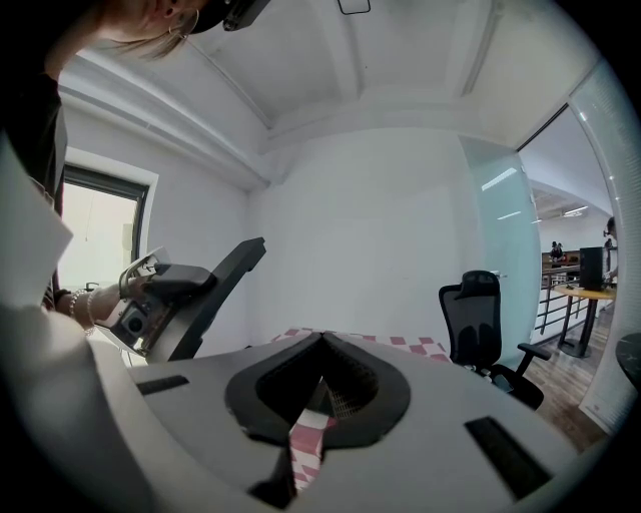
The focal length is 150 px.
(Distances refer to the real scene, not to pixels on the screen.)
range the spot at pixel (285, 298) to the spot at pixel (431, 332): 141 cm
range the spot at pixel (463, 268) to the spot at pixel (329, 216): 128 cm
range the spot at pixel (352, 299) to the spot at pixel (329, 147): 153 cm
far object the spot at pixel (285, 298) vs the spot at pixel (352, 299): The spot at pixel (285, 298)
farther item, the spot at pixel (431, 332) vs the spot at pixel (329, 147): The spot at pixel (329, 147)
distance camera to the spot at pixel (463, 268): 101 cm
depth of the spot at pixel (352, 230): 131 cm
